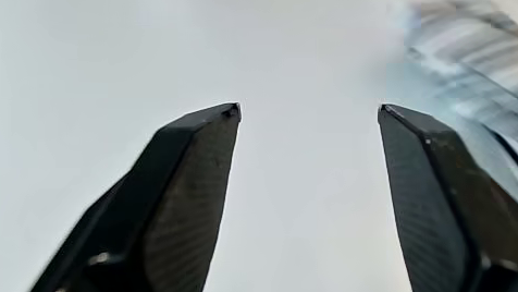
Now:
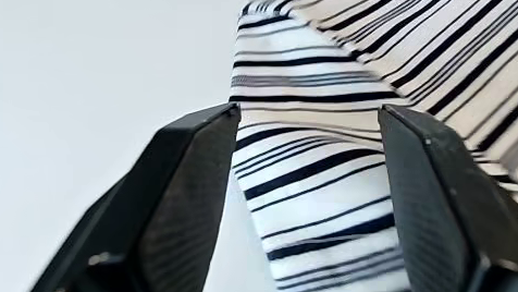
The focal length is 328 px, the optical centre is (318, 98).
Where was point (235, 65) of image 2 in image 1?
hidden
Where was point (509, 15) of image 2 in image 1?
moved
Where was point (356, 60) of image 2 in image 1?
hidden
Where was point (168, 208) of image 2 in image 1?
on the gripper
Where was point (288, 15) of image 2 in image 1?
hidden
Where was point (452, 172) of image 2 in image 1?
on the gripper
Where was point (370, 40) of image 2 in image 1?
hidden
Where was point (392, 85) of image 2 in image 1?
hidden
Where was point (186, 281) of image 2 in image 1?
on the gripper
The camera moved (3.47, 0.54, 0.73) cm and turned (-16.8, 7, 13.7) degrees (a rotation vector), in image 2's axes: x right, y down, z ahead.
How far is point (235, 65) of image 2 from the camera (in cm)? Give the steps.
Same point in image 1: hidden, so can't triangulate
Depth by eye ≈ 15.2 cm
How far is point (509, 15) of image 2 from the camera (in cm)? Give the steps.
Same point in image 1: it moved, so can't triangulate
Depth by eye ≈ 15.1 cm
